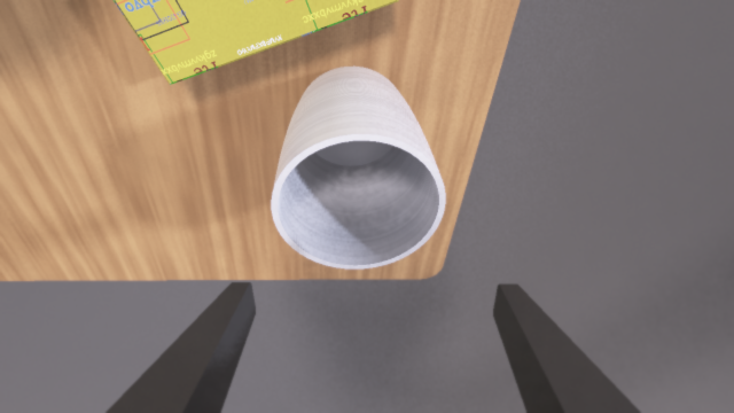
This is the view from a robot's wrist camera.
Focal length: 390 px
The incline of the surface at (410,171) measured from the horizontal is 86 deg.
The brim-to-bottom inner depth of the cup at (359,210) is 68 mm.
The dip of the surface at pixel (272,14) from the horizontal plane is 0 deg.
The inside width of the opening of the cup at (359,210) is 59 mm.
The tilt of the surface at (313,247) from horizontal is 90 deg.
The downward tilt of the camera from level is 50 deg.
